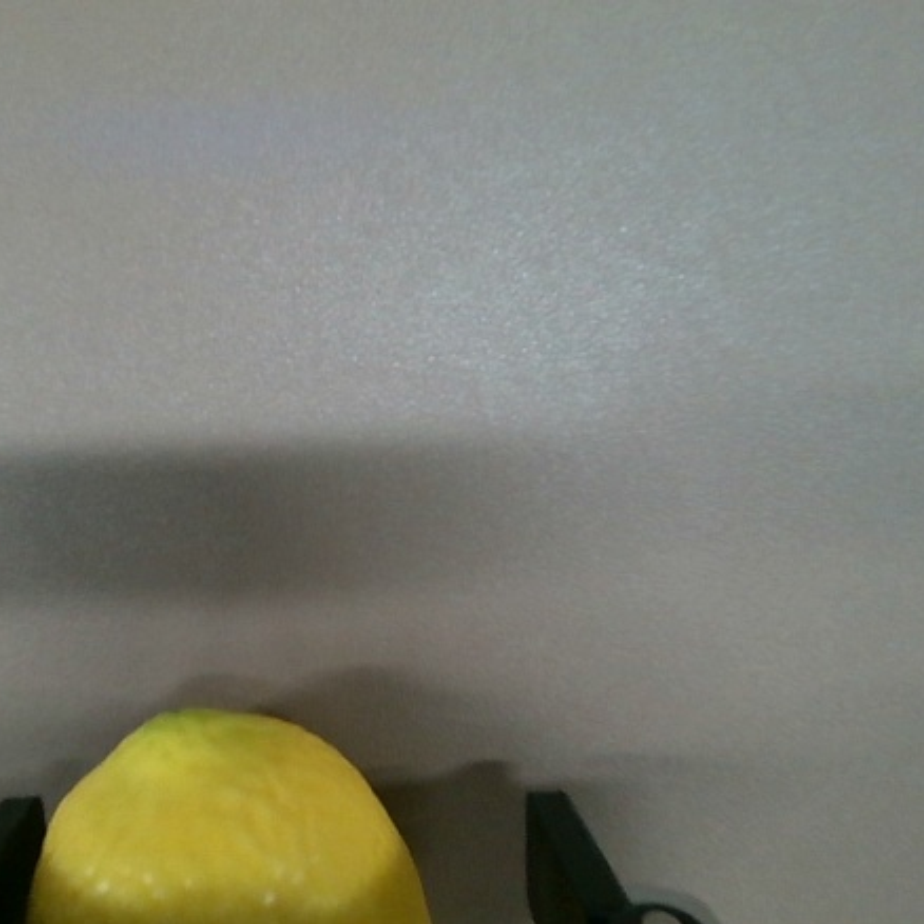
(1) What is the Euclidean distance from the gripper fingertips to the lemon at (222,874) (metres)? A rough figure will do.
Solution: About 0.05 m.
